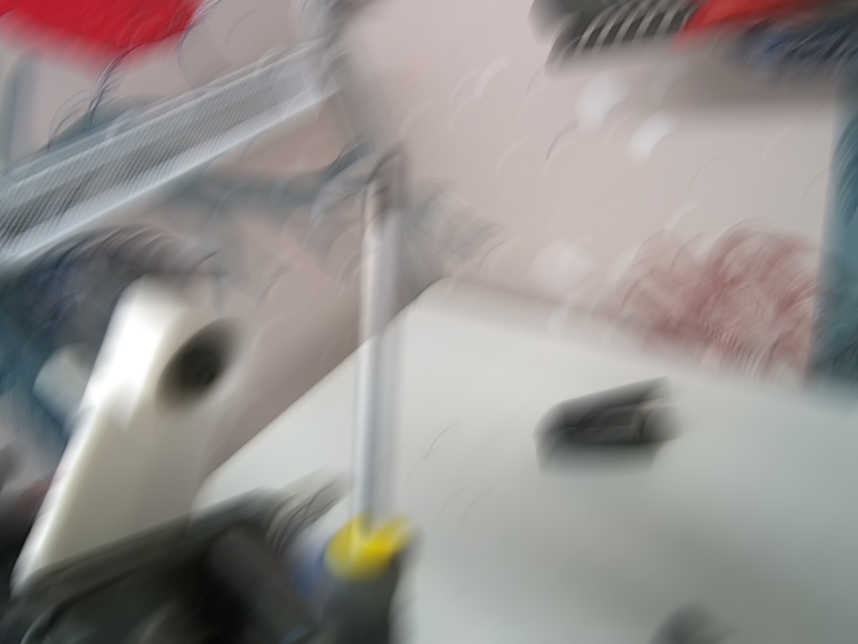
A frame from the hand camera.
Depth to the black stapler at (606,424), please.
48.9 cm

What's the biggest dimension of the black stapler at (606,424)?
9.8 cm

